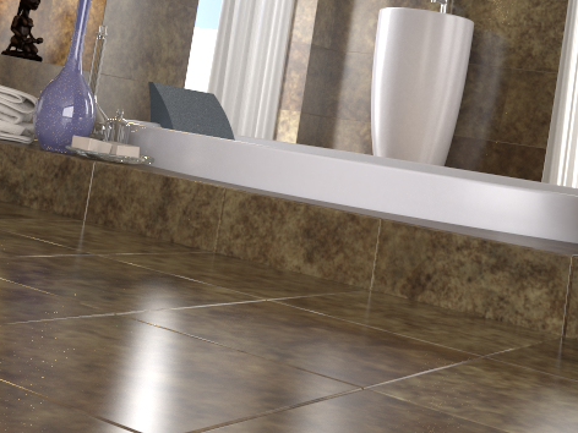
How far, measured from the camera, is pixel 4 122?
2.46 meters

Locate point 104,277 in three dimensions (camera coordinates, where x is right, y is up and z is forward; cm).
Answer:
(-26, -8, 155)

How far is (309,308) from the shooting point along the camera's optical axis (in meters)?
1.57

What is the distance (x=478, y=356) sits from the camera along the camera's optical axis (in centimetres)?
141

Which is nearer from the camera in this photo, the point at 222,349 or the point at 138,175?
the point at 222,349

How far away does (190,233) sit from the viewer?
207 centimetres

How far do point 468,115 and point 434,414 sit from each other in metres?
4.23

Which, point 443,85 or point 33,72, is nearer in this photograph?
point 33,72

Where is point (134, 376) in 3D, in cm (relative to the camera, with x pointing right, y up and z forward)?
(-14, -14, 102)

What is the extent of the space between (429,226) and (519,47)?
3432 millimetres

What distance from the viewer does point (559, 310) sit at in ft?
5.60

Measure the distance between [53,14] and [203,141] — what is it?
7.25ft

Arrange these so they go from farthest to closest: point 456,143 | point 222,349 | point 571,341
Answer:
point 456,143
point 571,341
point 222,349

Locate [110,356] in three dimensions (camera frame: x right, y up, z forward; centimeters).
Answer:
(-18, -13, 108)

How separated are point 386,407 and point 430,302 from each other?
2.52 ft

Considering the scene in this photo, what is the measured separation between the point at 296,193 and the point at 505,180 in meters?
1.73

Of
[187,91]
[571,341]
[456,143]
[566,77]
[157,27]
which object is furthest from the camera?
[456,143]

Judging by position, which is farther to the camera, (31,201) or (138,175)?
(31,201)

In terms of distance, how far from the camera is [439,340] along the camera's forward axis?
4.86ft

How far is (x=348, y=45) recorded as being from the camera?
5528 mm

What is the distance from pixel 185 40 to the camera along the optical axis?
14.8 feet

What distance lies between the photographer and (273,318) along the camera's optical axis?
1441 mm

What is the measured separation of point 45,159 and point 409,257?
87cm
